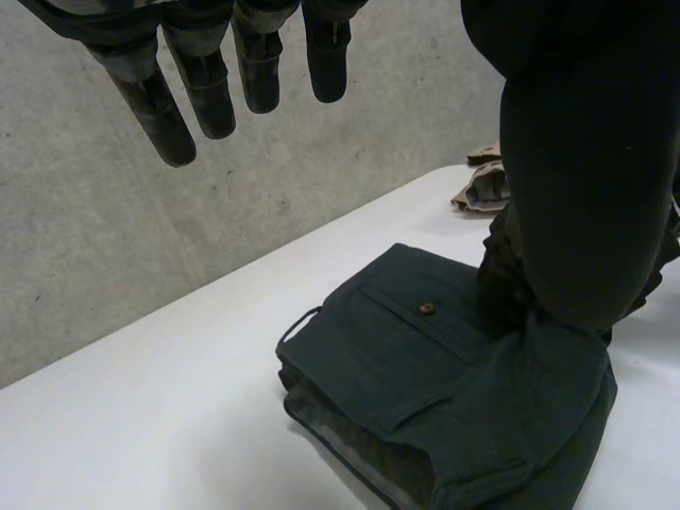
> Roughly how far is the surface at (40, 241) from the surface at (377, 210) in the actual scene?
Looks like 0.566 m.
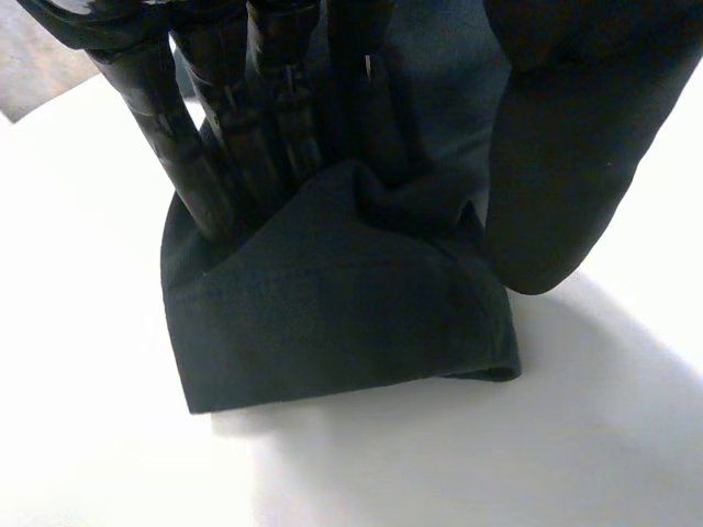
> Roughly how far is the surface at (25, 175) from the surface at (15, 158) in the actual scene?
Looks like 0.049 m.
